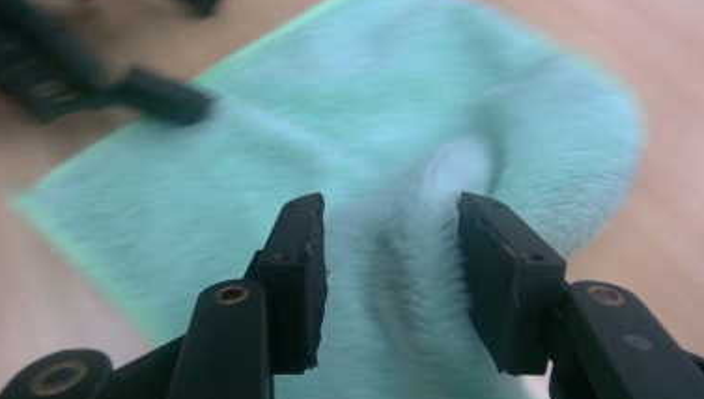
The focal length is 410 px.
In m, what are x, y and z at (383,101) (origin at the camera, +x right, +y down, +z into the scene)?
(0.017, -0.051, 0.213)

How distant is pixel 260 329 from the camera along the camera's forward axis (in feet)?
0.205

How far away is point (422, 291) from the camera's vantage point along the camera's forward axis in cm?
12.3

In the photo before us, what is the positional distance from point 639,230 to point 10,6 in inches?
10.90

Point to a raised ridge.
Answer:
(447, 166)

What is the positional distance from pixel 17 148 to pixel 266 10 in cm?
15.1

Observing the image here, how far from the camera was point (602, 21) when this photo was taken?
23.1 centimetres

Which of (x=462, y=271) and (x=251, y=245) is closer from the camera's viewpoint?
(x=462, y=271)

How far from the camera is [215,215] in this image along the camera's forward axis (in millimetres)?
190

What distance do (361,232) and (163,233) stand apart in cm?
9.2

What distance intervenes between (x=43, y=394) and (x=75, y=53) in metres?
0.159

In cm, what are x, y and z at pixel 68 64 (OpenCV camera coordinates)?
(-11.4, -5.4, 16.3)

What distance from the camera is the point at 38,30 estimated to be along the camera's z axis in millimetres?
159

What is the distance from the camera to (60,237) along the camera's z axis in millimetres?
188

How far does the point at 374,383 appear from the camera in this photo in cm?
14.6

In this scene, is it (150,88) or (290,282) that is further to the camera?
(150,88)

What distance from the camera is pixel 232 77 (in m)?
0.221
